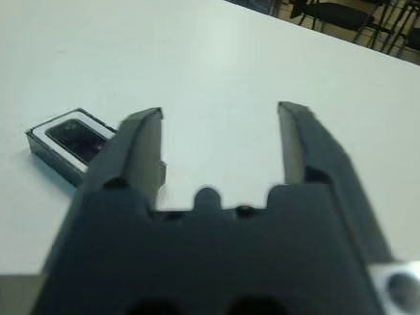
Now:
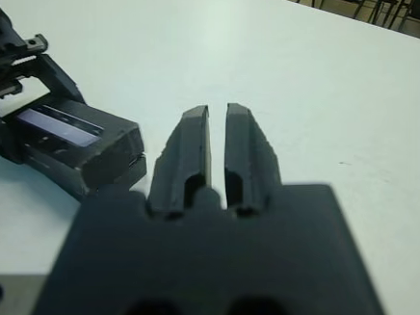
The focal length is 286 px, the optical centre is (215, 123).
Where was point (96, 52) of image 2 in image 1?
[105, 62]
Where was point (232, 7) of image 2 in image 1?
[238, 27]
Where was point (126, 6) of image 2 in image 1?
[136, 20]
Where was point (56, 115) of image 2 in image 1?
moved
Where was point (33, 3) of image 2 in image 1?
[45, 12]
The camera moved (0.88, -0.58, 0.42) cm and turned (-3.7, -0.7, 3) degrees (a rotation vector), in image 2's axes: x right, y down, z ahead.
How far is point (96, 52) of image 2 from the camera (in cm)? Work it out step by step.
Match in image 1: (105, 62)
Lens distortion: small
Corrected for the turn = (105, 62) rotated by (3.7, 0.7, -3) degrees = (104, 49)
Shift in x = 104 − 96 = 8 px, too small to triangulate
Depth by eye ≈ 37.8 cm
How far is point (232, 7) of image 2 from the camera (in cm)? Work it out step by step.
Match in image 1: (238, 27)
Lens distortion: small
Corrected for the turn = (238, 27) rotated by (3.7, 0.7, -3) degrees = (236, 5)
Shift in x = 236 − 232 = 4 px, too small to triangulate
Depth by eye ≈ 56.7 cm
